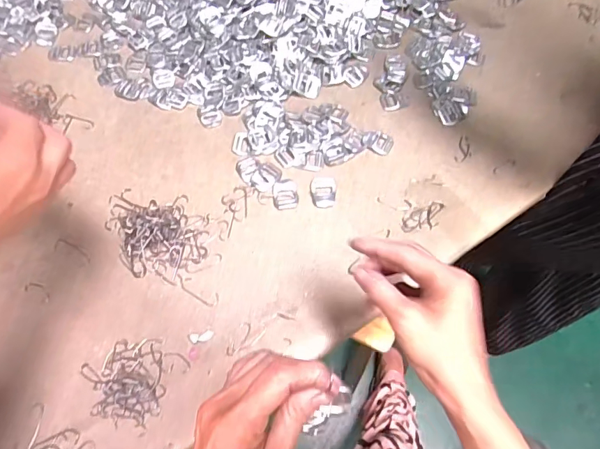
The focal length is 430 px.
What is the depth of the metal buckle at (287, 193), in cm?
52.2
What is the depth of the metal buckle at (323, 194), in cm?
52.5
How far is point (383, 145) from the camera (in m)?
0.55
